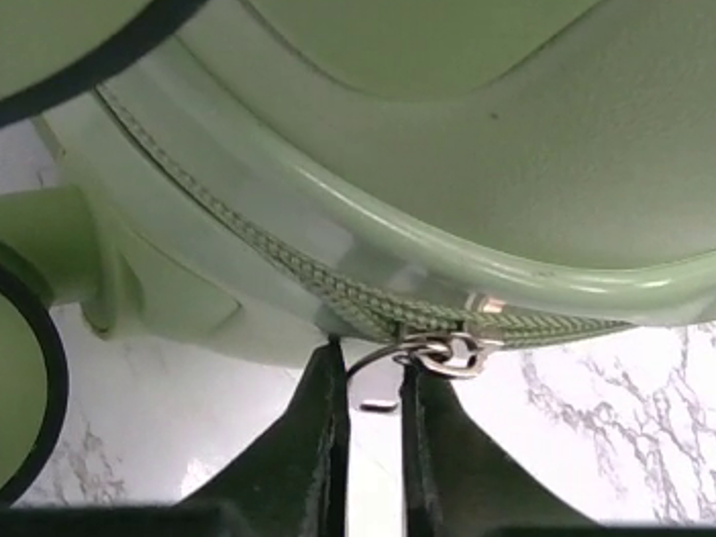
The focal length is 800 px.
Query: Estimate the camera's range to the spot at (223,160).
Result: 10 cm
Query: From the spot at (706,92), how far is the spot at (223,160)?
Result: 5 cm
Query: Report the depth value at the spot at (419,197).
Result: 10 cm
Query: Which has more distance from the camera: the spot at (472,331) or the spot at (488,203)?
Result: The spot at (472,331)
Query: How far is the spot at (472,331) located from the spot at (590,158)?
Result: 4 cm
